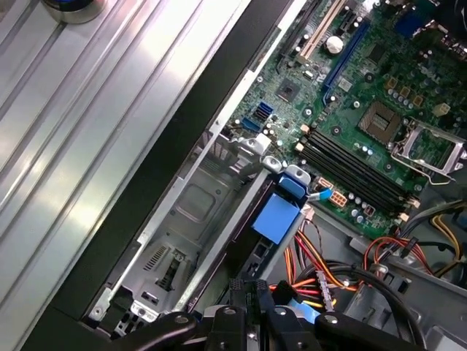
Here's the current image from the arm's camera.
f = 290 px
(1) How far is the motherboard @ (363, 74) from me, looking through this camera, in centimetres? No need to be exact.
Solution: 34 centimetres from the camera.
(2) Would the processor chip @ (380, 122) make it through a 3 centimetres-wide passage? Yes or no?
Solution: no
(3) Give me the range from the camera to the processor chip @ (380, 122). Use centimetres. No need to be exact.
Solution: About 34 centimetres.
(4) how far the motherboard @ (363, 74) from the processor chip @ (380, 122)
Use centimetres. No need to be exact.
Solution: About 6 centimetres.
